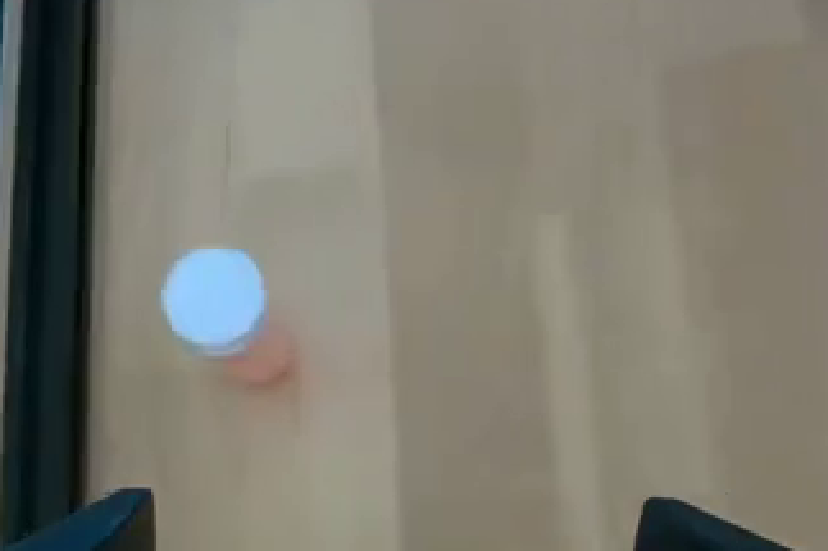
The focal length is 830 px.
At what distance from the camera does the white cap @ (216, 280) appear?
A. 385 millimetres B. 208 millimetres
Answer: B
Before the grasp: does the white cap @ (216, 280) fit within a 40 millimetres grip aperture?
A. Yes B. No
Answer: A
